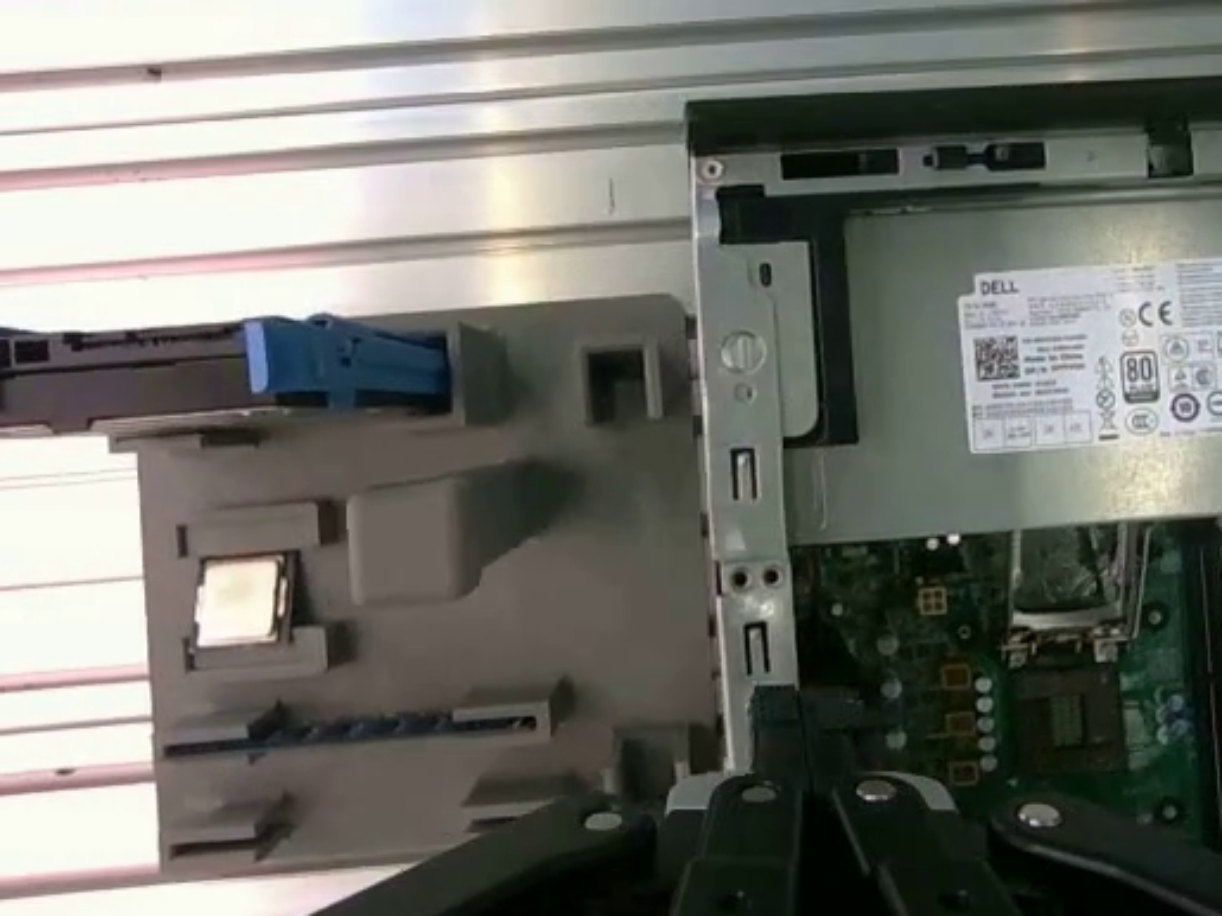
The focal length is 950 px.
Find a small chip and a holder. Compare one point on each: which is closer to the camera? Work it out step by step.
Small chip: at (238, 603), depth ≈ 35.5 cm
Holder: at (463, 575), depth ≈ 23.2 cm
Depths: 23.2 < 35.5
Closer to the camera: holder
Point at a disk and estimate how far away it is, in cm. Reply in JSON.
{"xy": [345, 366], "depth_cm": 24.6}
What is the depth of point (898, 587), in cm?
35.9
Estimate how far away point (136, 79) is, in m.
0.382
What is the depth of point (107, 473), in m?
0.374
